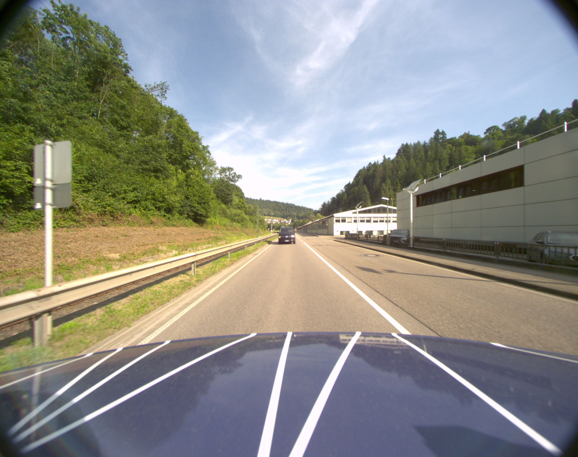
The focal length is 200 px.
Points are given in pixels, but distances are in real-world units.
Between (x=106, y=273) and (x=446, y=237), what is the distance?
27.1 meters

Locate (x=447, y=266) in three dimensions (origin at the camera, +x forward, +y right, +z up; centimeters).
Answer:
(780, 605, -139)

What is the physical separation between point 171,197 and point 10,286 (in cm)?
2151

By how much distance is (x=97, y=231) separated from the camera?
1433 cm

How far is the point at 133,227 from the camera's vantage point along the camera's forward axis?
18.3m

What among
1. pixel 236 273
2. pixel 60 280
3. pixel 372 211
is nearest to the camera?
pixel 236 273

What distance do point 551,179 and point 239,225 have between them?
53.7 m

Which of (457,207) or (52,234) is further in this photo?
(457,207)

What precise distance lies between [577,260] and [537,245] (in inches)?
60.8

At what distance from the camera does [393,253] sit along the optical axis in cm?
1201

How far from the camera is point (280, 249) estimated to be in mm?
17561

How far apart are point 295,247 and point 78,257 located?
47.7 feet

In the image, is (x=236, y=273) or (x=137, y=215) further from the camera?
(x=137, y=215)

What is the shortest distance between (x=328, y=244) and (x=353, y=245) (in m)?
3.41

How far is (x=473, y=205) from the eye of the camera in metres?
17.2

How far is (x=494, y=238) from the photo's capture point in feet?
50.6

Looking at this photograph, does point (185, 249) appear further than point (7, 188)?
Yes

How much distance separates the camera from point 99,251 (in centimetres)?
1210

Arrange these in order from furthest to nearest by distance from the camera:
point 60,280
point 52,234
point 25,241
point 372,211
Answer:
point 372,211
point 52,234
point 25,241
point 60,280

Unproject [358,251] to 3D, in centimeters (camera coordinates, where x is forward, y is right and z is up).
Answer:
(1413, 476, -145)

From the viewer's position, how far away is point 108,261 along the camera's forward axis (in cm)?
1162

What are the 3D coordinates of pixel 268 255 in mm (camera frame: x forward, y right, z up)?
(13842, -1498, -1657)

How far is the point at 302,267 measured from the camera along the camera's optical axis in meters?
8.96
